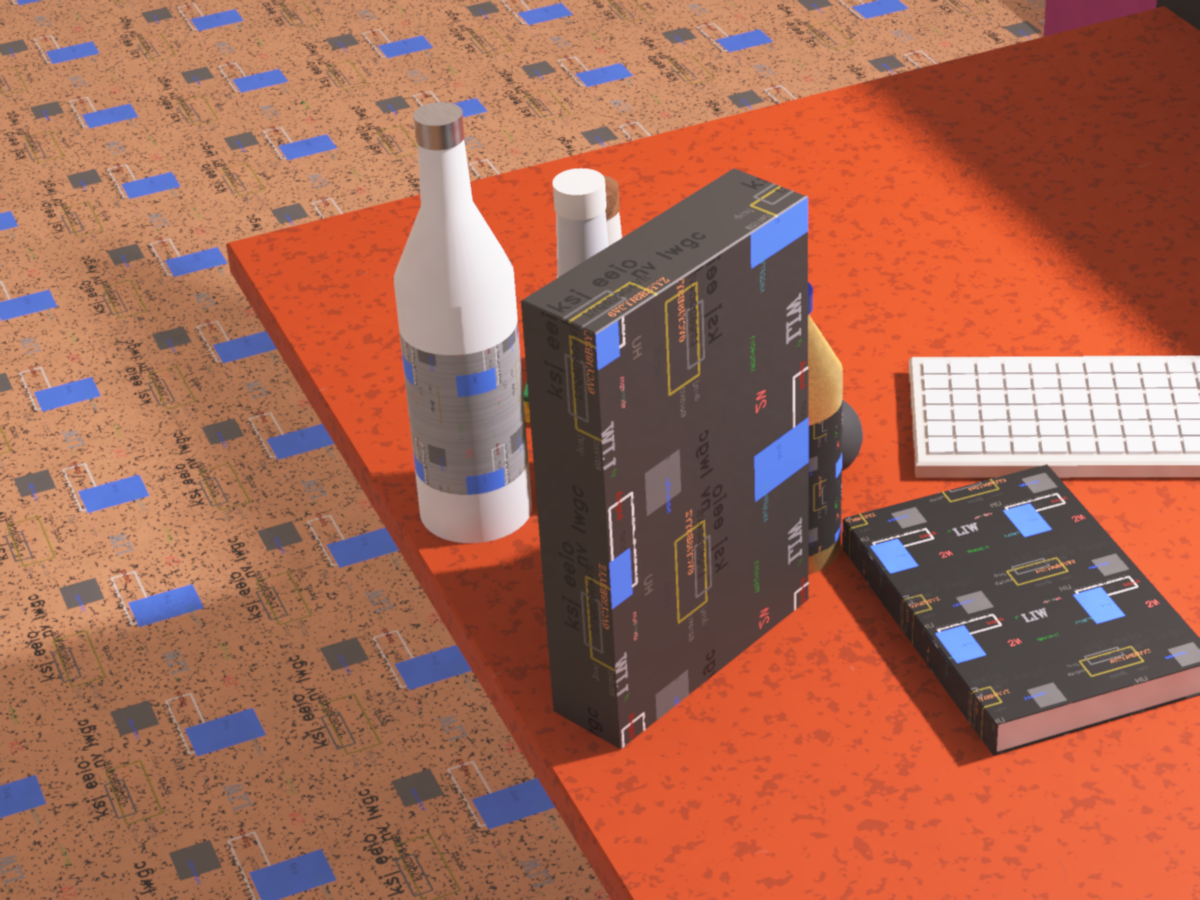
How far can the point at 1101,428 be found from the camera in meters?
1.742

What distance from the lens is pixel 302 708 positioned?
268.1 cm

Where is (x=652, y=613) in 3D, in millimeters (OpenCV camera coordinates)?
(31, 96, 1500)

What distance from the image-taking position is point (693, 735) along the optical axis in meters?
1.537

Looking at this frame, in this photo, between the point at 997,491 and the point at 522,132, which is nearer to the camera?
the point at 997,491

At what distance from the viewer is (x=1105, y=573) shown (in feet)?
5.258

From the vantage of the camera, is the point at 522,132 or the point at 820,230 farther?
the point at 522,132

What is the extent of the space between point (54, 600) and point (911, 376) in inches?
52.97

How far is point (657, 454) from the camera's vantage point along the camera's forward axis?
1.442 metres

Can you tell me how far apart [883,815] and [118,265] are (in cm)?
216.6

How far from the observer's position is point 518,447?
168.0 centimetres

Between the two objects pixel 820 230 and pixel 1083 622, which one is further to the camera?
pixel 820 230

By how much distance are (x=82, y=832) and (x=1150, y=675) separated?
1.348 m

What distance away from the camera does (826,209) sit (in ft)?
6.661

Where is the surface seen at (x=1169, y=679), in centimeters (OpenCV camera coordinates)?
(34.0, 13.7, 152.9)

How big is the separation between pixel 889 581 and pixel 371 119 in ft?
7.399

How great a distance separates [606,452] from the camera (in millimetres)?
1404
